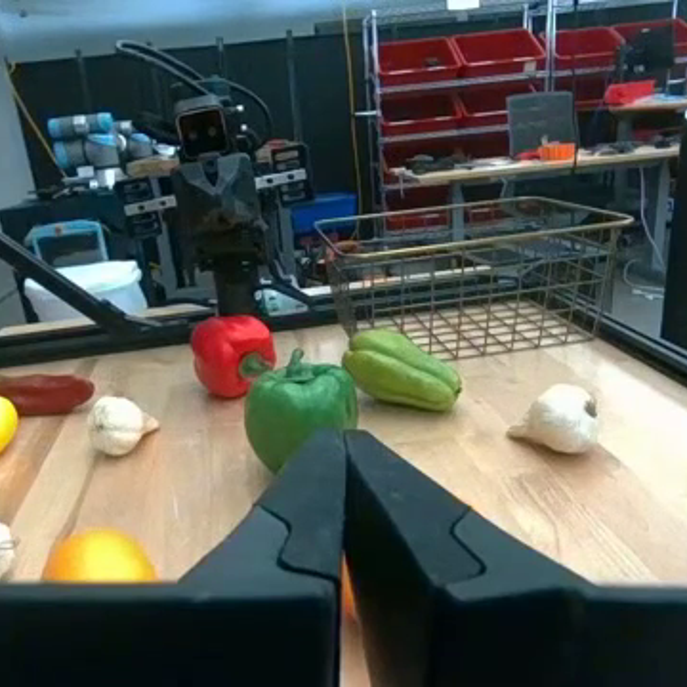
**Question:** Suppose the picture is reflected across a vertical line. Would the white garlic bulb @ [558, 426] then sit to the right or left of the green pepper @ [304, 397]?
**Answer:** Left

**Question:** Holding the gripper still, which way must the white garlic bulb @ [558, 426] be shifted, left or right as the camera sees it, to end up at the gripper?
**Answer:** Left

